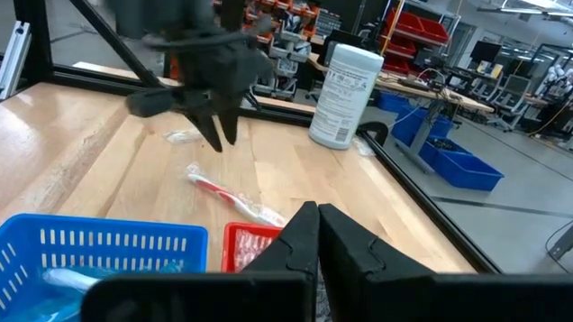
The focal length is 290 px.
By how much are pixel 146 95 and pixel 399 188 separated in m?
0.476

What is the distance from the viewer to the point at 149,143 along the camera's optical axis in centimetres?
48.4

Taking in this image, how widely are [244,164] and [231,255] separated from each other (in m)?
0.252

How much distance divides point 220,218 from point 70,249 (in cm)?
16.1

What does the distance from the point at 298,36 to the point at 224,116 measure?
192.2cm

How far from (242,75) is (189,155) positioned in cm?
23.3

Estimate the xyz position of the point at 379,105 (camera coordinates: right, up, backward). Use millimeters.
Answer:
(1156, 681, -3600)

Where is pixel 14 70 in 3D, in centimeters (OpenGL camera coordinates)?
(-48.0, 15.9, -51.1)

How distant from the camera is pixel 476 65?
455.2cm

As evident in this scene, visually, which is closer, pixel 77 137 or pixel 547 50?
pixel 77 137

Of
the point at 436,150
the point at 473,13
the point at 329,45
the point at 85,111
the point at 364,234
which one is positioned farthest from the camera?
the point at 473,13

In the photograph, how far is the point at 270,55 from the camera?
2148 millimetres

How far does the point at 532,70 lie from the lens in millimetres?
4698

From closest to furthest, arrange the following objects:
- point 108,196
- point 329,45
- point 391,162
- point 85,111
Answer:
point 108,196, point 85,111, point 391,162, point 329,45

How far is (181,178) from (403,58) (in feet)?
11.908

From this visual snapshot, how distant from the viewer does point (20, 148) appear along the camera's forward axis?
0.391m

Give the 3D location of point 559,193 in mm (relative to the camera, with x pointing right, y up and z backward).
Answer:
(3164, -375, -3320)

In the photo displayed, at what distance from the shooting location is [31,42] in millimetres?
539

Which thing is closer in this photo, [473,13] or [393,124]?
[393,124]

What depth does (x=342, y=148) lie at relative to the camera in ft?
2.173

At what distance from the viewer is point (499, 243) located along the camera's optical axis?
2.114 metres

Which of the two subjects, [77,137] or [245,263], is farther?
[77,137]

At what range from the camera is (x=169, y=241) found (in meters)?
0.266
